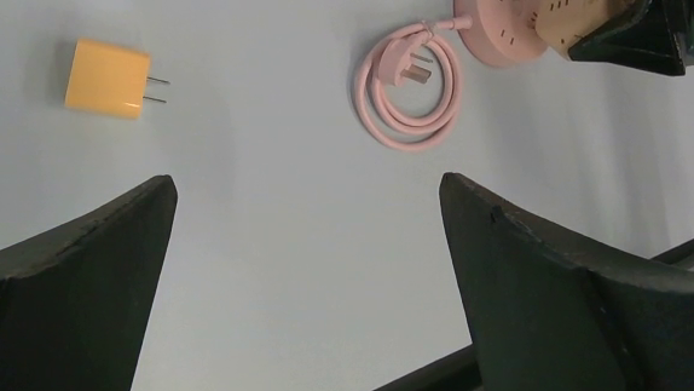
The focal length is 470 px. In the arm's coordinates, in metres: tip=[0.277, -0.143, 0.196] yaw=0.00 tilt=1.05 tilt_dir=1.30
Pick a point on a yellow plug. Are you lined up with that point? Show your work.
Yellow plug: at (109, 74)
Going straight down, the gripper lands at: (194, 184)
Gap right in the picture: about -0.056 m
Gap up in the picture: about 0.063 m
Picture right, in the arm's axes = (cos(yaw), sin(yaw)) = (cos(0.00), sin(0.00)) = (1.000, 0.000)
Picture up, in the arm's axes = (-sin(yaw), cos(yaw)) = (0.000, 1.000)
Move = gap right * picture right + gap up * picture up = -0.056 * (1.000, 0.000) + 0.063 * (0.000, 1.000) = (-0.056, 0.063) m
Goal = tip + move = (0.277, -0.143) + (-0.056, 0.063) = (0.221, -0.080) m
Length of the move = sqrt((-0.056)^2 + 0.063^2) = 0.084 m
Lined up (within 0.02 m)? 0.084 >= 0.02, so no
